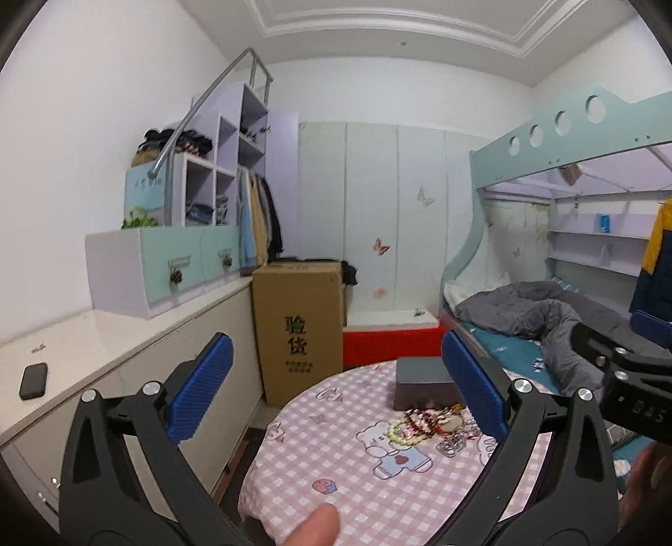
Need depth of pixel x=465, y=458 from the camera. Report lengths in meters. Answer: 0.263 meters
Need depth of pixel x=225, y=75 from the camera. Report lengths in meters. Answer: 1.033 meters
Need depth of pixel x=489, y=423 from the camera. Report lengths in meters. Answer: 0.061 meters
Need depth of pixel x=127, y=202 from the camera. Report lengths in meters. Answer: 0.846 meters
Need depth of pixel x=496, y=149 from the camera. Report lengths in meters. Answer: 1.375 meters
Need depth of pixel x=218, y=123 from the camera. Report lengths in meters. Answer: 1.041 meters
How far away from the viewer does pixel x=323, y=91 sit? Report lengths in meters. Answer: 1.779 meters
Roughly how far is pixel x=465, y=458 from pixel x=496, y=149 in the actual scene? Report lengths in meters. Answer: 1.743 meters
